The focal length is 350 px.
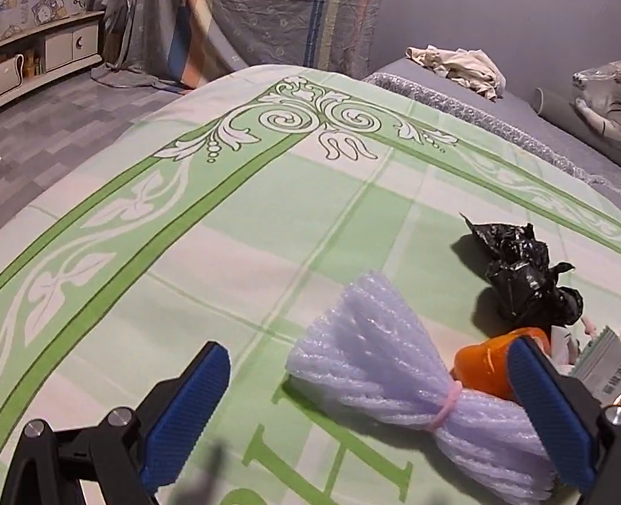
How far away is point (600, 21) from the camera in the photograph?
1.20 m

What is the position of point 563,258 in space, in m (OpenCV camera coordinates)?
(0.260, 0.008, 0.295)

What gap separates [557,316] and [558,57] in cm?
219.8

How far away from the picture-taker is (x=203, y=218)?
247 millimetres

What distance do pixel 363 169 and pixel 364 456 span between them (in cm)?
25.8

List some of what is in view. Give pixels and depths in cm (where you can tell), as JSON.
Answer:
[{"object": "pink band", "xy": [447, 406]}, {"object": "crumpled black plastic bag", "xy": [525, 274], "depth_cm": 20.7}]

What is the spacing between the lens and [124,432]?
0.07 m

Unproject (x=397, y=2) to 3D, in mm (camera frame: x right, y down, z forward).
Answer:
(467, -1540, 1712)

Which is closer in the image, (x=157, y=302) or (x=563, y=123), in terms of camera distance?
(x=157, y=302)

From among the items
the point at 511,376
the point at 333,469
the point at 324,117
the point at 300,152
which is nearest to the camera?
the point at 511,376

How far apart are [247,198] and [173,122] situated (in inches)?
6.18

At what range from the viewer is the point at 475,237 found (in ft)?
0.89

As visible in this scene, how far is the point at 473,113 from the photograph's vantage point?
3.696 feet

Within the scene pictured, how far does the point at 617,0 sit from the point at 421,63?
4.721 feet

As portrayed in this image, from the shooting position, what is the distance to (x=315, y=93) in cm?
44.9

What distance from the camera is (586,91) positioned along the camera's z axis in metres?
1.37

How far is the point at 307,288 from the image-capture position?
0.22m

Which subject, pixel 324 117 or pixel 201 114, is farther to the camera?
pixel 324 117
